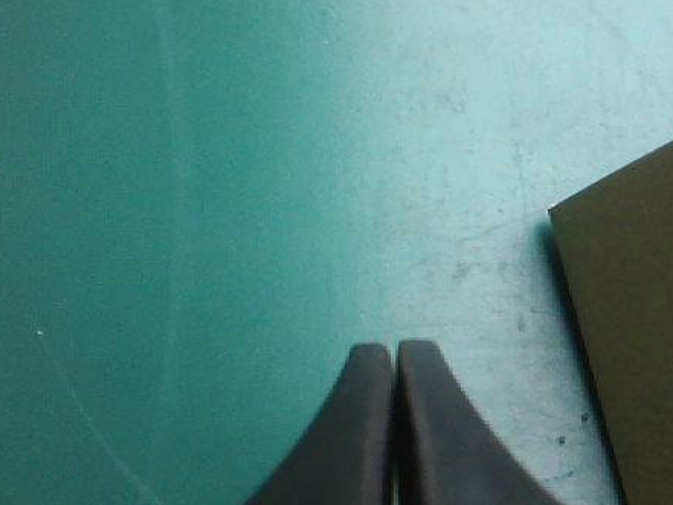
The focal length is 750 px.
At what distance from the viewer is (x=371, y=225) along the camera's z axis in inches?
12.79

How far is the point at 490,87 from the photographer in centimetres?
33.6

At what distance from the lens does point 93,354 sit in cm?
31.7

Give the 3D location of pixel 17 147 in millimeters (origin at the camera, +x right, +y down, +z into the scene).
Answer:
(-137, -46, 336)

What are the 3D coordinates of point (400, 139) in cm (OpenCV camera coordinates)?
(2.8, -5.0, 33.2)

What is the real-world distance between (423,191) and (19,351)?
0.177 m

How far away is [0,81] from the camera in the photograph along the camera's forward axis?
1.122 feet

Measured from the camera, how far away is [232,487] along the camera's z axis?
0.305 m

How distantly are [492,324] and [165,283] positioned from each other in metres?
0.137

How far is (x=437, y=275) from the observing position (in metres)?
0.320

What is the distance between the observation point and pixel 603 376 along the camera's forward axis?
0.298m

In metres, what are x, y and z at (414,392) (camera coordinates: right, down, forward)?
(0.010, 0.018, 0.098)

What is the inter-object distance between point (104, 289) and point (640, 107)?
0.247m

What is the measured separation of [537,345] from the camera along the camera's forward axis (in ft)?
1.028

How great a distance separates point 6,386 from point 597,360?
0.234 metres

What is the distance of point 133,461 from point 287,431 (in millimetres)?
60

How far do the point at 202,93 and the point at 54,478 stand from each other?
0.548ft

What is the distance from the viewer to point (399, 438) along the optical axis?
0.333 feet
